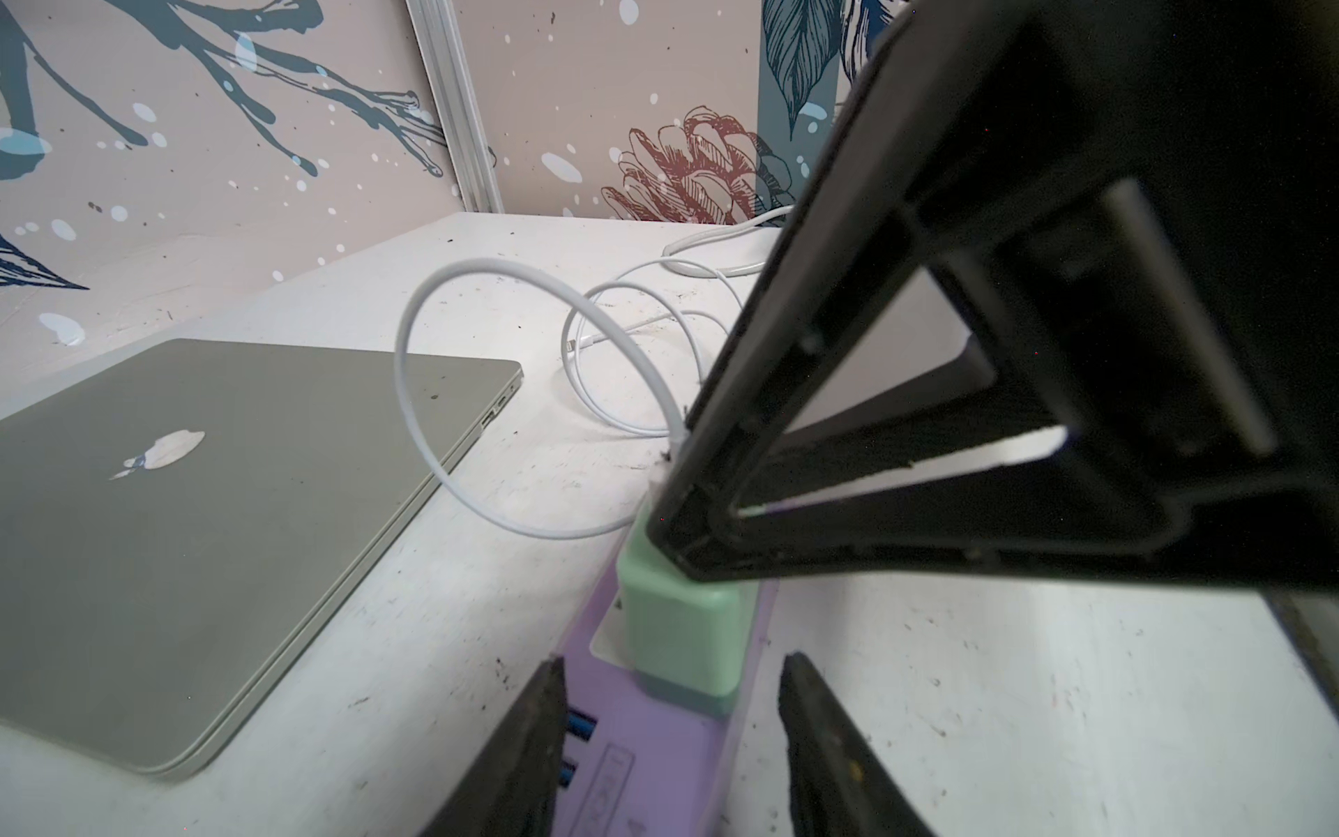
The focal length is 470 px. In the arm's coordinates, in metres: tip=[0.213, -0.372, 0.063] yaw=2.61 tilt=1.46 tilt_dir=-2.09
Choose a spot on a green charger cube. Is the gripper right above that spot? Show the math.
Green charger cube: at (690, 623)
Going straight down, the gripper lands at: (676, 737)
Offset right in the picture ≈ 0.005 m
Offset up in the picture ≈ 0.003 m
Picture right, in the arm's axes = (cos(yaw), sin(yaw)) = (cos(2.61), sin(2.61)) = (-0.862, 0.507)
Picture up, in the arm's axes = (-sin(yaw), cos(yaw)) = (-0.507, -0.862)
Move = offset right × picture right + offset up × picture up = 0.005 × (-0.862, 0.507) + 0.003 × (-0.507, -0.862) = (-0.006, 0.000) m
Goal = tip + move = (0.213, -0.372) + (-0.006, 0.000) = (0.207, -0.372) m
Length of the move = √((-0.006)² + 0.000²) = 0.006 m
Lined up (within 0.02 m)? 0.006 < 0.02, so yes
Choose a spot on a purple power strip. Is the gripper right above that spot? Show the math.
Purple power strip: at (648, 786)
Going straight down, the gripper lands at: (676, 737)
Offset right in the picture ≈ -0.006 m
Offset up in the picture ≈ -0.009 m
Picture right, in the arm's axes = (cos(yaw), sin(yaw)) = (cos(2.61), sin(2.61)) = (-0.862, 0.507)
Picture up, in the arm's axes = (-sin(yaw), cos(yaw)) = (-0.507, -0.862)
Move = offset right × picture right + offset up × picture up = -0.006 × (-0.862, 0.507) + (-0.009) × (-0.507, -0.862) = (0.010, 0.005) m
Goal = tip + move = (0.213, -0.372) + (0.010, 0.005) = (0.223, -0.367) m
Length of the move = √(0.010² + 0.005²) = 0.011 m
Lined up (within 0.02 m)? 0.011 < 0.02, so yes
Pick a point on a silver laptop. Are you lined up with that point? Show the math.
Silver laptop: at (178, 573)
Going straight down, the gripper lands at: (676, 737)
Offset right in the picture ≈ -0.191 m
Offset up in the picture ≈ 0.065 m
Picture right, in the arm's axes = (cos(yaw), sin(yaw)) = (cos(2.61), sin(2.61)) = (-0.862, 0.507)
Picture up, in the arm's axes = (-sin(yaw), cos(yaw)) = (-0.507, -0.862)
Move = offset right × picture right + offset up × picture up = -0.191 × (-0.862, 0.507) + 0.065 × (-0.507, -0.862) = (0.132, -0.153) m
Goal = tip + move = (0.213, -0.372) + (0.132, -0.153) = (0.345, -0.525) m
Length of the move = √(0.132² + (-0.153)²) = 0.202 m
Lined up (within 0.02 m)? 0.202 ≥ 0.02, so no
